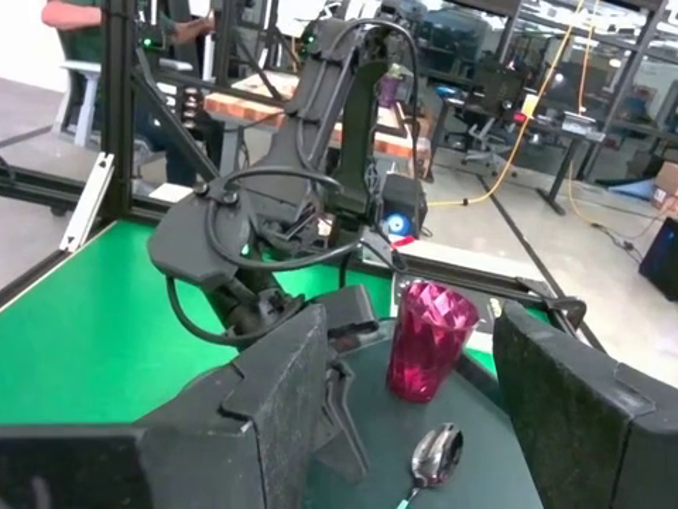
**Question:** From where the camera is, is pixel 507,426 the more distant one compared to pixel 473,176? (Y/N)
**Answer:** N

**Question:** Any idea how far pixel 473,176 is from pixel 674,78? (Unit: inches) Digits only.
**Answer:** 81.7

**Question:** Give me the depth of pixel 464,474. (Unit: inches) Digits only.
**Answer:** 16.9

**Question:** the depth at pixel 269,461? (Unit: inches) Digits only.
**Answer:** 2.6

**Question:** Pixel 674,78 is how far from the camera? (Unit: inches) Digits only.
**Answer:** 152.0

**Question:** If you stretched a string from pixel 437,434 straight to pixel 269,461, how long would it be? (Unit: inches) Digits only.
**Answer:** 15.7

